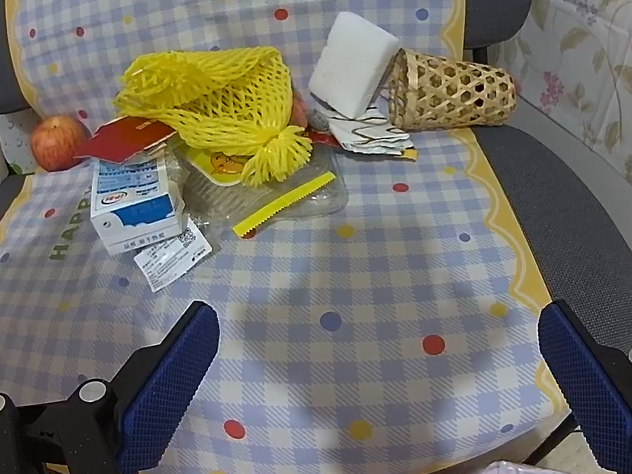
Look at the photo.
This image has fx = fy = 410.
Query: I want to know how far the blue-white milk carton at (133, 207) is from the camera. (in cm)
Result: About 24.8 centimeters
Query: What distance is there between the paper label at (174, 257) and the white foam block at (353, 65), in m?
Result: About 0.264 meters
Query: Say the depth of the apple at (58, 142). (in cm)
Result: About 38.7 centimeters
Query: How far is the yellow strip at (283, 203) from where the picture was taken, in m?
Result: About 0.322 meters
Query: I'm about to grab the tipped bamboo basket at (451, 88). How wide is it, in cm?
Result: About 7.9 centimeters
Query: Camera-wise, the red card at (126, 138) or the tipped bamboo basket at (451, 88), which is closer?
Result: The red card
